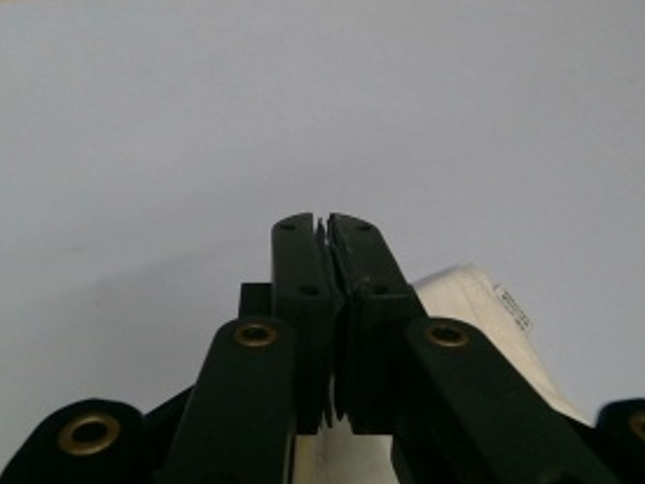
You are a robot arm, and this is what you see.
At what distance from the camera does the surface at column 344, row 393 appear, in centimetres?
9.1cm
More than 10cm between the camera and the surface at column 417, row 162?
yes
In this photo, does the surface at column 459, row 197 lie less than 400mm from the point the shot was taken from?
yes
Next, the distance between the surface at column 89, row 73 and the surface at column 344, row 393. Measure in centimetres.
17.6cm
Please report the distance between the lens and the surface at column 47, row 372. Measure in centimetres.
14.5cm
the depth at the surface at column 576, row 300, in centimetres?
20.9cm
